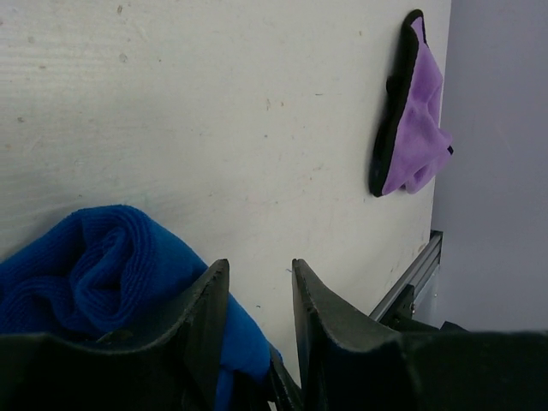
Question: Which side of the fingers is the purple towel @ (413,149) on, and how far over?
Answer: Right 0.152 meters.

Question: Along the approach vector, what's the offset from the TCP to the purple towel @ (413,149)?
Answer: 0.200 meters.

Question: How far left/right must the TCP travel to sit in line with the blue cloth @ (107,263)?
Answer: Left 0.046 meters.

